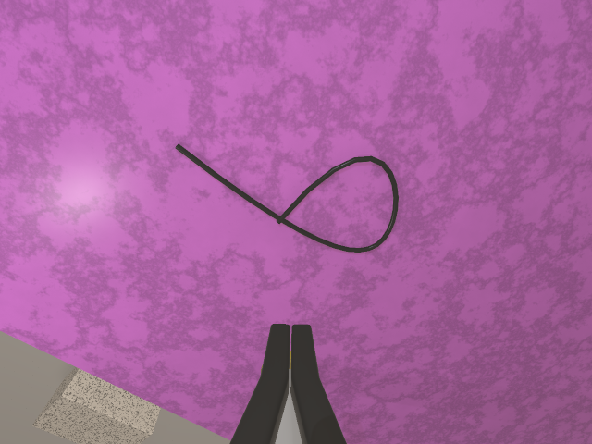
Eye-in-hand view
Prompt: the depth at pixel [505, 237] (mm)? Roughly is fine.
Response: 441

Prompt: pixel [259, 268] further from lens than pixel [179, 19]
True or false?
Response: true

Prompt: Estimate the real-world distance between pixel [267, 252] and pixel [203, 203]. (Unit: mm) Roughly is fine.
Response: 109

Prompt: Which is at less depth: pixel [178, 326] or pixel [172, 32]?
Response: pixel [172, 32]

